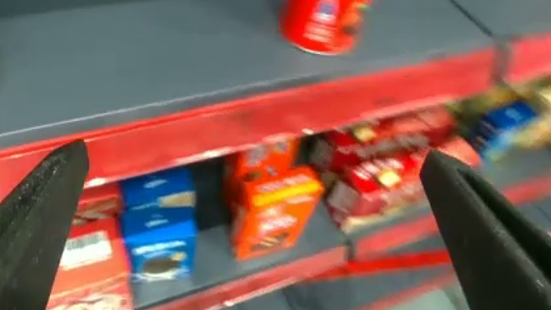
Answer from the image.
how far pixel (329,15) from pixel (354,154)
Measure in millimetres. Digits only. 406
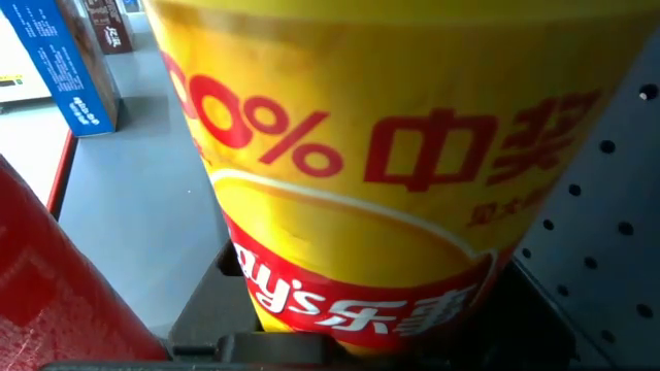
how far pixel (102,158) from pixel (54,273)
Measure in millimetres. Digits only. 276
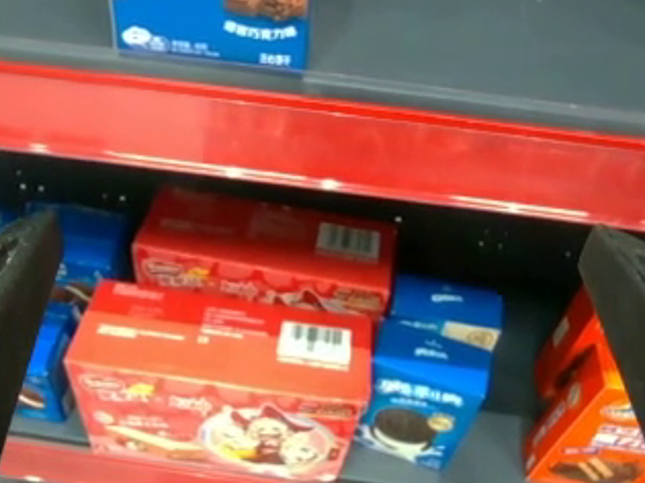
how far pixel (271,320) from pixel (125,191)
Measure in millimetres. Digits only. 270
